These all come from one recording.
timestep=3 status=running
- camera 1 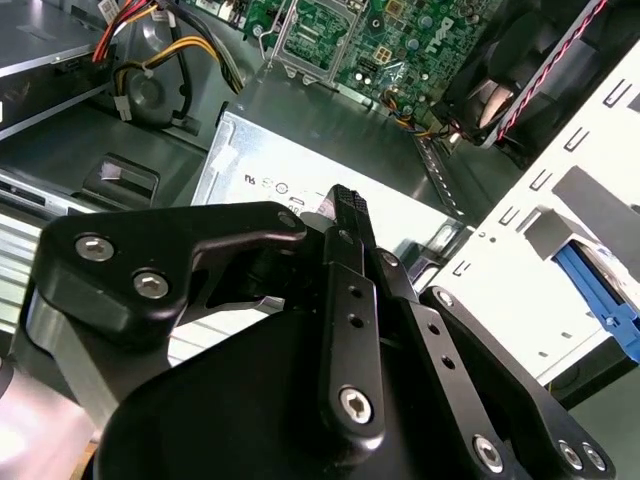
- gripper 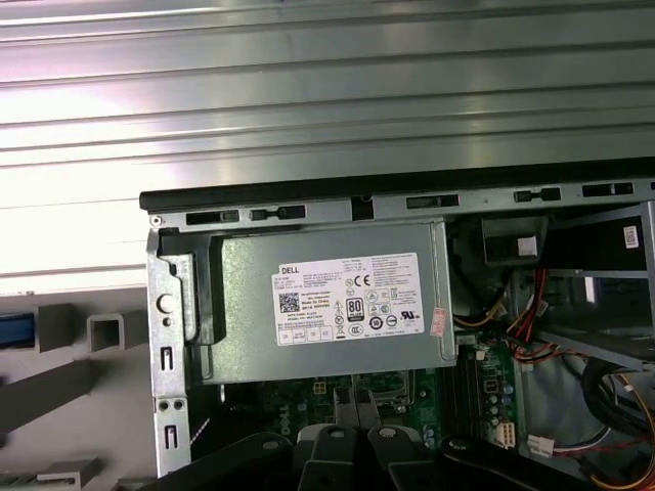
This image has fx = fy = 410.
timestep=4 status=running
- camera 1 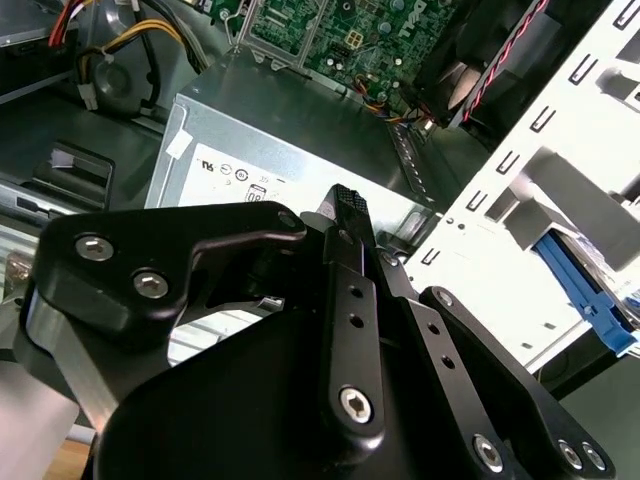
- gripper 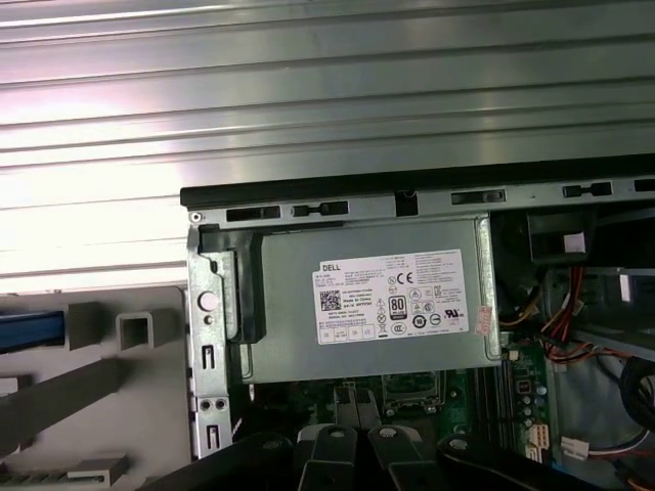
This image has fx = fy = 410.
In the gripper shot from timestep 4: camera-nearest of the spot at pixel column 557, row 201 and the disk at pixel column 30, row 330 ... the spot at pixel column 557, row 201
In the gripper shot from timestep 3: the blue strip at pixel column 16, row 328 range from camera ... 0.310 m
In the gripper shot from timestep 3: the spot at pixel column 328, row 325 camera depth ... 0.213 m
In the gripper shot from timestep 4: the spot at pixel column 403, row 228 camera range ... 0.209 m
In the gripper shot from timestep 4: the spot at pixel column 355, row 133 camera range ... 0.374 m
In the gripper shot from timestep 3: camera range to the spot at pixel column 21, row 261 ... 0.371 m
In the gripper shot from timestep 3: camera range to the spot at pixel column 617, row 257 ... 0.241 m
